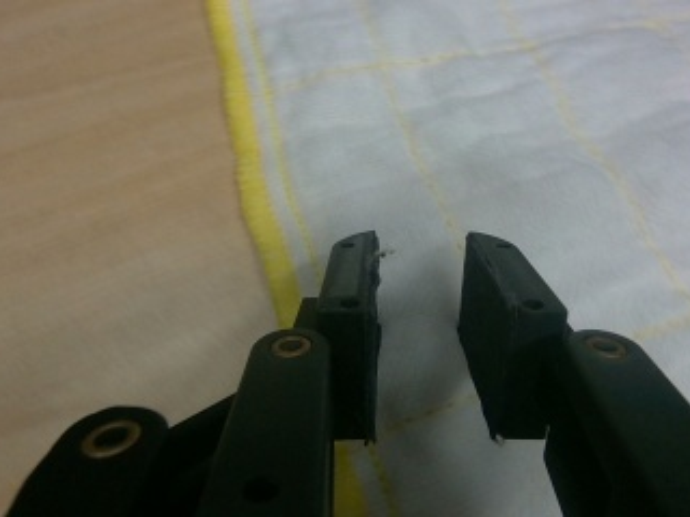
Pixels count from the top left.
- Need depth of point (602, 373) from the camera.
a) 115 mm
b) 59 mm
- b) 59 mm
- What depth would a depth sensor at the camera report for point (307, 179)?
a) 67 mm
b) 35 mm
c) 18 mm
d) 130 mm
- d) 130 mm
- Estimate the camera's range to point (525, 149).
a) 192 mm
b) 416 mm
c) 131 mm
d) 283 mm
- c) 131 mm
- what is distance of point (512, 145) to the camera
a) 429 mm
b) 132 mm
c) 774 mm
d) 237 mm
- b) 132 mm
- farther from camera: point (287, 350) than point (458, 132)?
a) Yes
b) No
- b) No
- What's the straight distance from point (307, 179) over to point (602, 373)?
a) 91 mm
b) 61 mm
- a) 91 mm
- How far from the camera would you say point (5, 80) is?
a) 219 mm
b) 149 mm
- b) 149 mm
